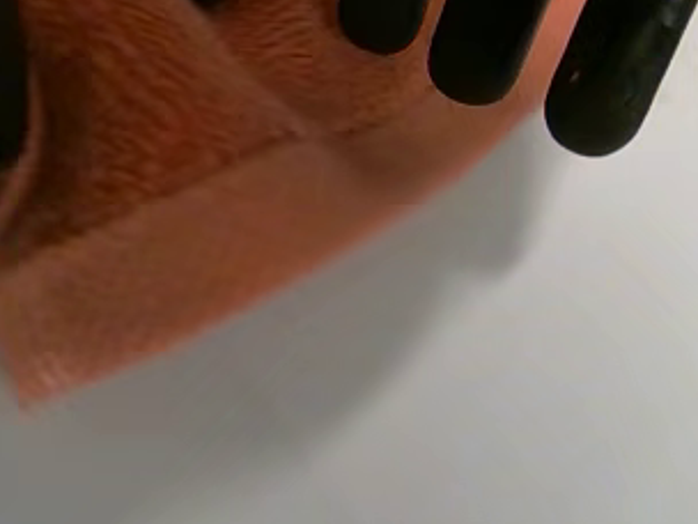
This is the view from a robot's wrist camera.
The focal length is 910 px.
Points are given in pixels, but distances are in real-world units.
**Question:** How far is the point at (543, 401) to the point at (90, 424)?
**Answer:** About 2.8 in

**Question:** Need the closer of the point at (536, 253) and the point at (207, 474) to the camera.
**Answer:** The point at (207, 474)

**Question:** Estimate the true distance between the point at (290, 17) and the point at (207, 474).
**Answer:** About 3.1 in

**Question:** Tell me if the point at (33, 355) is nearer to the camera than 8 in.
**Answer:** Yes

